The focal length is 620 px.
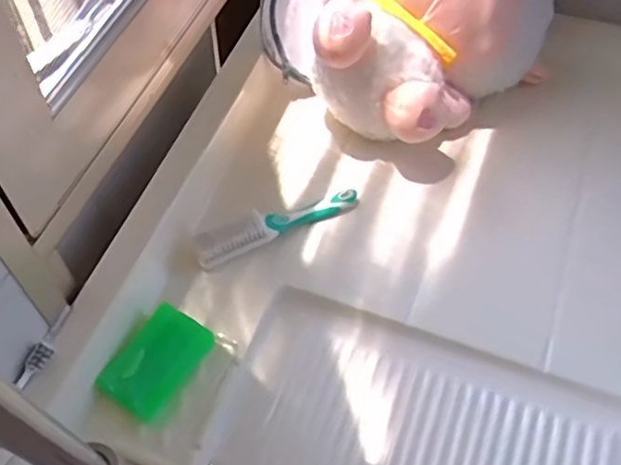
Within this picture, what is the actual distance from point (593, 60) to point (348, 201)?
354mm

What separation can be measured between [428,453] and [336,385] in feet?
0.36

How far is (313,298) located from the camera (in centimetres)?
64.0

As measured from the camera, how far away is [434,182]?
0.73 meters

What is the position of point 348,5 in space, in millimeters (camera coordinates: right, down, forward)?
(36, -229, 656)

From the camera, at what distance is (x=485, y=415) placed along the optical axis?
0.60 meters

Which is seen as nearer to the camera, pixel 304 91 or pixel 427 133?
pixel 427 133

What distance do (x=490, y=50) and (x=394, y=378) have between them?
38.2 cm

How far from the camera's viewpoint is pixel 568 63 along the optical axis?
79.4 centimetres

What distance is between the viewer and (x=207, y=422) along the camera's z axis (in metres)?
0.56

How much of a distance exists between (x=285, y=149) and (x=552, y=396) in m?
0.39

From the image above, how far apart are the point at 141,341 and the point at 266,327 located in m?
0.13

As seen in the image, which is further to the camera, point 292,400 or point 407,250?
point 407,250

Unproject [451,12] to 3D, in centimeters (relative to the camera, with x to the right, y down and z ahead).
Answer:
(14.6, -23.2, 69.8)

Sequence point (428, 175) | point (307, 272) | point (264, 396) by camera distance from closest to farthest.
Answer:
1. point (264, 396)
2. point (307, 272)
3. point (428, 175)

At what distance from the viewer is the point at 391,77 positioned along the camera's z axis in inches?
27.01

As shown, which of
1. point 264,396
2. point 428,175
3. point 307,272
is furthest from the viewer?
point 428,175

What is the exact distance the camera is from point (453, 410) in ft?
1.99

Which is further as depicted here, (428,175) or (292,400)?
(428,175)

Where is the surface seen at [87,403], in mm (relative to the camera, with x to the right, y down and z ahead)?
(-211, 162, 554)

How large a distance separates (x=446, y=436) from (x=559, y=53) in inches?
18.91

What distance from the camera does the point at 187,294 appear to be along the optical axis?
0.62 m

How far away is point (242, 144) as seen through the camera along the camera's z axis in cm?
73.4
